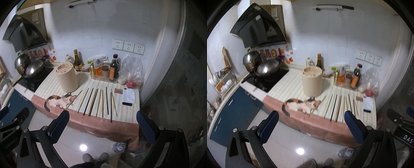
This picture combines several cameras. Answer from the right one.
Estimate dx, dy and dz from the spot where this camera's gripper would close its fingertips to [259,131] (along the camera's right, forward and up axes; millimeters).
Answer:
(-54, -69, -12)

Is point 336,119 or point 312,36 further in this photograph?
point 312,36

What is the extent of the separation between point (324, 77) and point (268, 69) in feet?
1.925

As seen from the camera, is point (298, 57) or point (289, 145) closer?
point (298, 57)

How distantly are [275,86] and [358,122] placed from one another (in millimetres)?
787

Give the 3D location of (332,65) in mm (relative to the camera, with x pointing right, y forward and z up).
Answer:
(211, 727, 218)

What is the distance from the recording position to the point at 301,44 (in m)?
0.700

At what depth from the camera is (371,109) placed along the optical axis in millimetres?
480

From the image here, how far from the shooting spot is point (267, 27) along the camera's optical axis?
20.36 inches

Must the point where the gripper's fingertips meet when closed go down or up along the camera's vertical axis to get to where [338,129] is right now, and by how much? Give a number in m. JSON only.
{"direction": "down", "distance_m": 0.233}

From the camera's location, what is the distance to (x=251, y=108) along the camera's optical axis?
115.0 centimetres

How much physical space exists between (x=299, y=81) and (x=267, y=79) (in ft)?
1.219

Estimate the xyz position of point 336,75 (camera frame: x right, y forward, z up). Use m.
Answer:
(0.212, 0.644, 0.107)

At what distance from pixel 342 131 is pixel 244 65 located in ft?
4.228

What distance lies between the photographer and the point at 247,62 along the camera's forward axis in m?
0.737

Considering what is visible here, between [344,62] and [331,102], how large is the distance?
386mm

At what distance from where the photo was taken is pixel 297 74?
0.858 m

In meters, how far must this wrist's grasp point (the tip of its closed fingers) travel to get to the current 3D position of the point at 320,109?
0.442

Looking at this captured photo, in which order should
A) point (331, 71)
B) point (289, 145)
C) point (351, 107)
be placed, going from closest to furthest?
point (351, 107) < point (331, 71) < point (289, 145)

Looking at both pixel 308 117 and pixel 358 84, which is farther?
pixel 358 84

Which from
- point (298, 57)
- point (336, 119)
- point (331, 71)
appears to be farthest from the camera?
point (298, 57)

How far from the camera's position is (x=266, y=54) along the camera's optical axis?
0.988 metres

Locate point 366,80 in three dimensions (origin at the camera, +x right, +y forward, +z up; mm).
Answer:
(444, 514, 58)

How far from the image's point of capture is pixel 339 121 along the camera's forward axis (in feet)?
1.552

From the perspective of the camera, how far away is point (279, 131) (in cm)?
108.0

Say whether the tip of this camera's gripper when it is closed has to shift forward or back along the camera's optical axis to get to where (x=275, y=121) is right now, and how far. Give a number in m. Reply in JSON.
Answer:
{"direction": "back", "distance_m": 0.034}

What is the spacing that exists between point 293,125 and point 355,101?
582 millimetres
